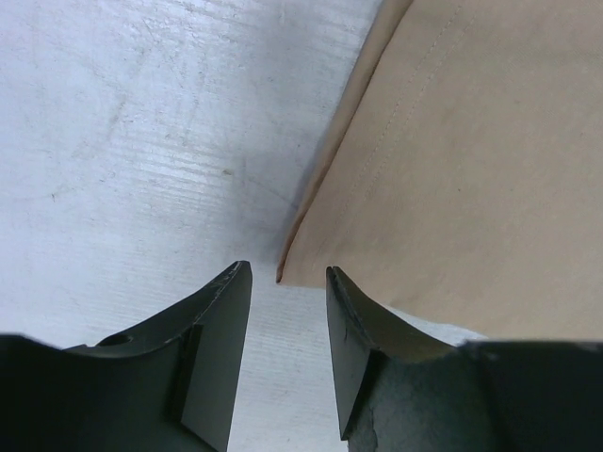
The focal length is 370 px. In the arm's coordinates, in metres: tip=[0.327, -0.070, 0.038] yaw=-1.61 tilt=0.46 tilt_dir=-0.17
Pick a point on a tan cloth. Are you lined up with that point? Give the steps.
Tan cloth: pixel (455, 200)
Where the gripper would land: (286, 244)
Gap right in the image ~ 0.076 m
Gap up in the image ~ 0.021 m
Image right, in the arm's axes = (cos(yaw), sin(yaw)) = (cos(-1.61), sin(-1.61)) = (-0.039, -0.999)
Image up, in the arm's axes = (-sin(yaw), cos(yaw)) = (0.999, -0.039)
Move = gap right * image right + gap up * image up = 0.076 * (-0.039, -0.999) + 0.021 * (0.999, -0.039) = (0.018, -0.077) m
New position = tip + move = (0.327, -0.070) + (0.018, -0.077) = (0.345, -0.147) m
Distance to move = sqrt(0.018**2 + (-0.077)**2) = 0.079 m
Lined up (within 0.02 m)? 0.079 >= 0.02, so no
